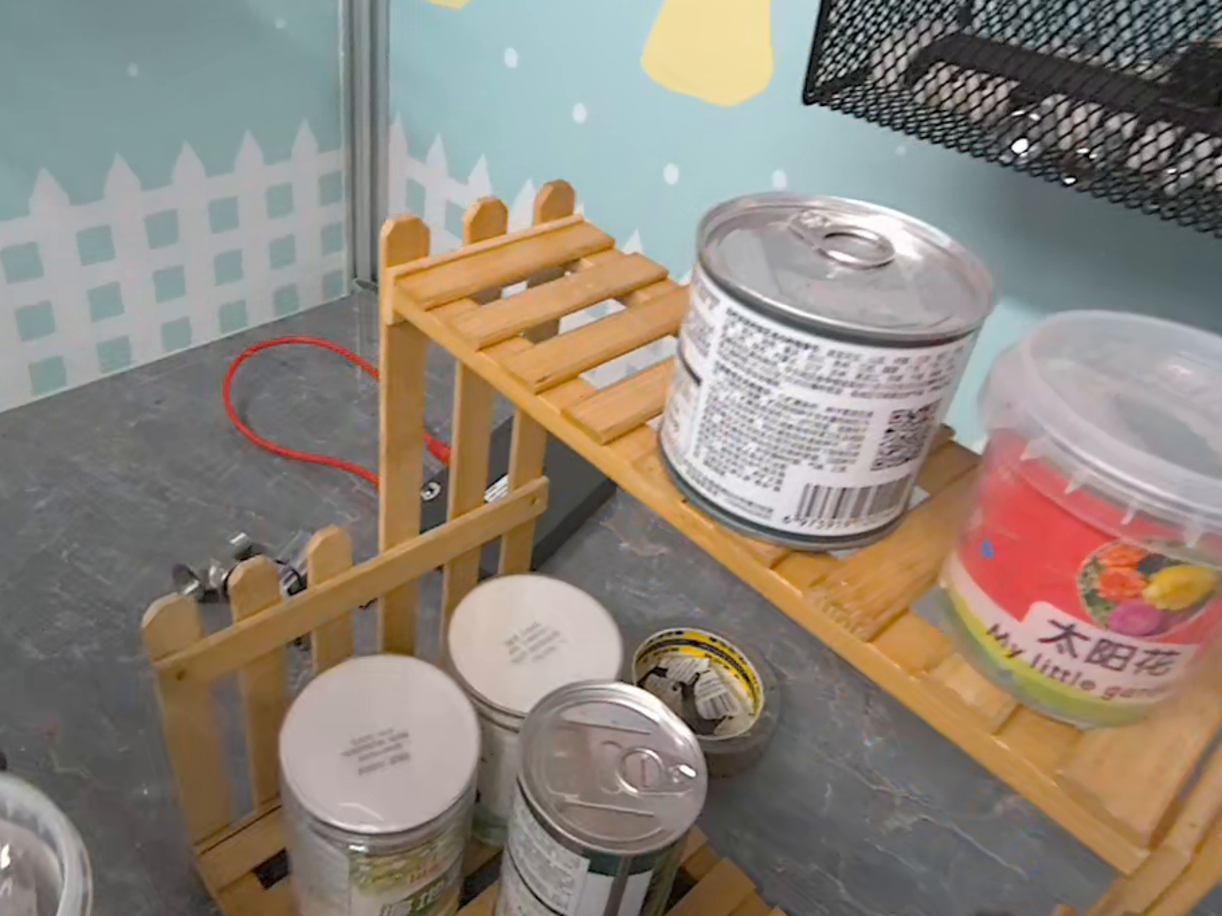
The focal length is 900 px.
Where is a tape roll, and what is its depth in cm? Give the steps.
Position in the image: (686, 662)
Opposite edges: (659, 631), (762, 749)
Apparent size = √((762 − 659)² + (749 − 631)²) = 157 px
Real size ≈ 9.7 cm
Distance from the camera = focal length × real size ÷ apparent size = 900 × 9.7 ÷ 157 = 55.6 cm
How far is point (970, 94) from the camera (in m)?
0.375
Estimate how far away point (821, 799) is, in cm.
52.5
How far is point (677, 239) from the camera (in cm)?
68.9
